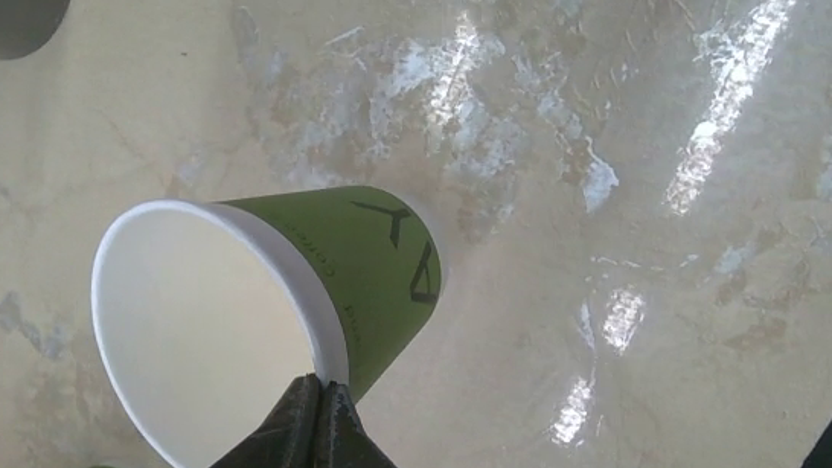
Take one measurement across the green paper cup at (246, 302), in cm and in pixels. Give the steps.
Physical size ≈ 11.8 cm
Edge pixels: (107, 369), (423, 218)
Size in the image = √((423 − 107)² + (369 − 218)²) = 350 px
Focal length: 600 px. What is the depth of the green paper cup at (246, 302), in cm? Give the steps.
Distance from the camera = focal length × physical size ÷ size in the image = 600 × 11.8 ÷ 350 = 20.2 cm
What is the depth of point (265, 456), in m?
0.093
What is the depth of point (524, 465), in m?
0.323
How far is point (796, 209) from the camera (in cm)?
25.7
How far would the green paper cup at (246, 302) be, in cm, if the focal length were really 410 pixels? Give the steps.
Distance from the camera = focal length × physical size ÷ size in the image = 410 × 11.8 ÷ 350 = 13.8 cm
